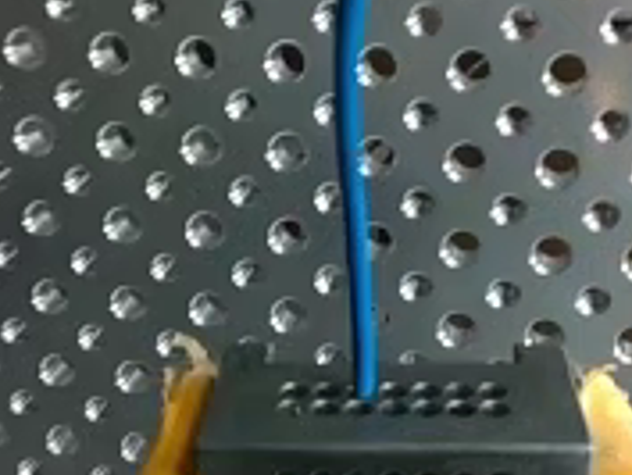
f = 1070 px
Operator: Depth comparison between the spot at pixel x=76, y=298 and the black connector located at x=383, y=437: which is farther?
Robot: spot at pixel x=76, y=298
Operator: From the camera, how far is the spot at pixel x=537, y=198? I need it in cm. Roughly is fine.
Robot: 23
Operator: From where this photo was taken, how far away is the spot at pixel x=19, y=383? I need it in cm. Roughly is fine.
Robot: 28
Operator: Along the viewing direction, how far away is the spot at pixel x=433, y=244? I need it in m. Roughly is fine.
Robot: 0.24
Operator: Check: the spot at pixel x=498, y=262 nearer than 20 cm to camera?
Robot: no
